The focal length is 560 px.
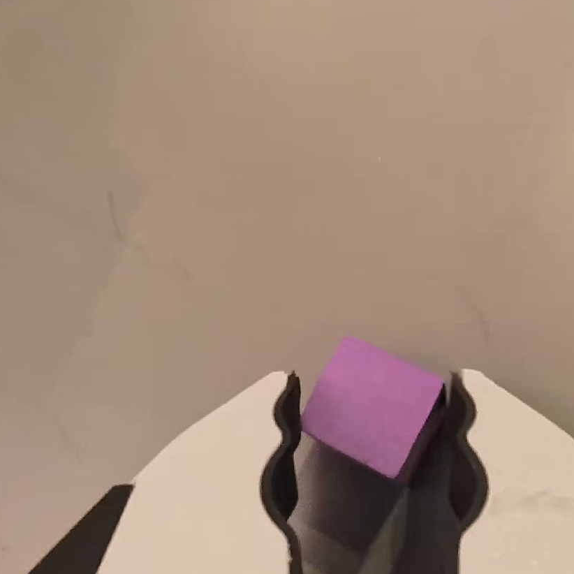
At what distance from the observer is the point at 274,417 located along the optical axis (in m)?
0.11

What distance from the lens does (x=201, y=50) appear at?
0.21 metres

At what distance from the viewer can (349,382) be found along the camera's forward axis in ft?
0.41

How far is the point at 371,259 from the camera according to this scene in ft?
0.54

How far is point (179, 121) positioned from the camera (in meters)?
0.20

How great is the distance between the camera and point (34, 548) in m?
0.15

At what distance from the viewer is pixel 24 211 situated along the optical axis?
20.5 cm
